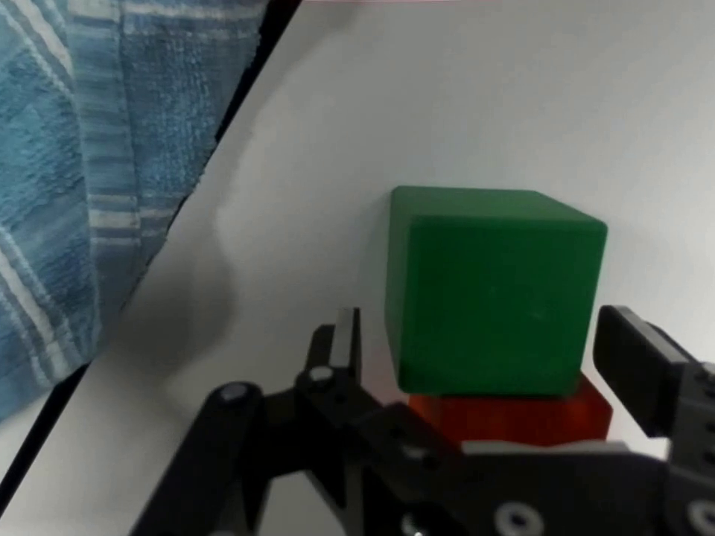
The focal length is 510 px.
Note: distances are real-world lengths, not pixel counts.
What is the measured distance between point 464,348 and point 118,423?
0.14m

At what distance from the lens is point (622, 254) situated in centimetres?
17.8

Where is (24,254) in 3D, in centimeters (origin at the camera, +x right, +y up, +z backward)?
(-10.7, 0.4, -16.8)

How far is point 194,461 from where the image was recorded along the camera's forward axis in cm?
9.1

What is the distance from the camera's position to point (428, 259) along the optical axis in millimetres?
125

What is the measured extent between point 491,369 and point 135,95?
0.13 m

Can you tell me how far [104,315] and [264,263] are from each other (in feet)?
0.17

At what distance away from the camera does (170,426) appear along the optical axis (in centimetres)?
19.5

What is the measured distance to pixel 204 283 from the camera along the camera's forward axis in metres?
0.18

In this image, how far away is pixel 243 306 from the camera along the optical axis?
18.0 cm

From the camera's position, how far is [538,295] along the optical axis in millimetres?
128

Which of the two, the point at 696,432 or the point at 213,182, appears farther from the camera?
the point at 213,182

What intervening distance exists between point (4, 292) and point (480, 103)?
165 mm

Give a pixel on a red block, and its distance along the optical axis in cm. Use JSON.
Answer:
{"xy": [511, 420], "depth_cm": 13.9}

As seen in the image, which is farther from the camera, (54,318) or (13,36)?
(54,318)

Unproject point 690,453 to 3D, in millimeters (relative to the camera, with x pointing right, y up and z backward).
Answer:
(54, -30, -81)

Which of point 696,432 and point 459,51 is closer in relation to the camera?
point 696,432

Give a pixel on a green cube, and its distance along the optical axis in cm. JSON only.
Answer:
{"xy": [499, 298], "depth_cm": 12.8}

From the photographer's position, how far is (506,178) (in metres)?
0.17
